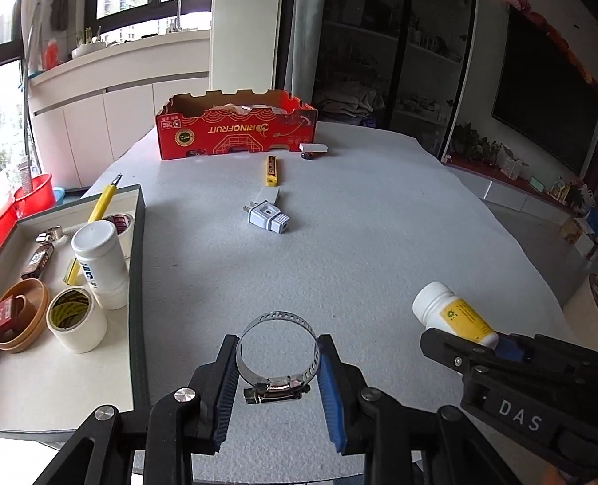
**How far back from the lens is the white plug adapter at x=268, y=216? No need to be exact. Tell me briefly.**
It's about 30 cm away.

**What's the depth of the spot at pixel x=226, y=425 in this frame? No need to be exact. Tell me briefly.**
7 cm from the camera.

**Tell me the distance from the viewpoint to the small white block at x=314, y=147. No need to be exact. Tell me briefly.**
That's 50 cm.

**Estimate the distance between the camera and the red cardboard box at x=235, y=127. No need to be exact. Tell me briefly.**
45 cm.

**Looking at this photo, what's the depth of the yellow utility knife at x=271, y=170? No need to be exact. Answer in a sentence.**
The camera is 41 cm from the yellow utility knife at x=271, y=170.

